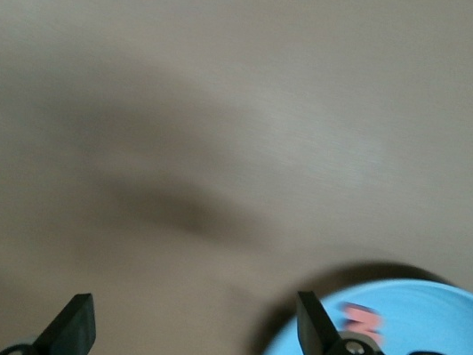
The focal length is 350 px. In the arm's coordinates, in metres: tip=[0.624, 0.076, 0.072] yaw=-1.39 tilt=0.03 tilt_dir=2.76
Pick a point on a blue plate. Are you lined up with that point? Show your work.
Blue plate: at (439, 330)
Going straight down, the gripper lands at: (203, 242)
Gap right in the picture: about 0.168 m
Gap up in the picture: about -0.065 m
Picture right, in the arm's axes = (cos(yaw), sin(yaw)) = (cos(-1.39), sin(-1.39)) = (0.180, -0.984)
Picture up, in the arm's axes = (-sin(yaw), cos(yaw)) = (0.984, 0.180)
Move = gap right * picture right + gap up * picture up = 0.168 * (0.180, -0.984) + (-0.065) * (0.984, 0.180) = (-0.034, -0.177) m
New position = tip + move = (0.624, 0.076) + (-0.034, -0.177) = (0.590, -0.101) m
Distance to move = sqrt((-0.034)^2 + (-0.177)^2) = 0.180 m
Lined up (within 0.02 m)? 0.180 >= 0.02, so no
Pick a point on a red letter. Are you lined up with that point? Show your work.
Red letter: at (364, 321)
Going straight down, the gripper lands at: (203, 242)
Gap right in the picture: about 0.112 m
Gap up in the picture: about -0.056 m
Picture right, in the arm's axes = (cos(yaw), sin(yaw)) = (cos(-1.39), sin(-1.39)) = (0.180, -0.984)
Picture up, in the arm's axes = (-sin(yaw), cos(yaw)) = (0.984, 0.180)
Move = gap right * picture right + gap up * picture up = 0.112 * (0.180, -0.984) + (-0.056) * (0.984, 0.180) = (-0.035, -0.120) m
New position = tip + move = (0.624, 0.076) + (-0.035, -0.120) = (0.589, -0.044) m
Distance to move = sqrt((-0.035)^2 + (-0.120)^2) = 0.125 m
Lined up (within 0.02 m)? 0.125 >= 0.02, so no
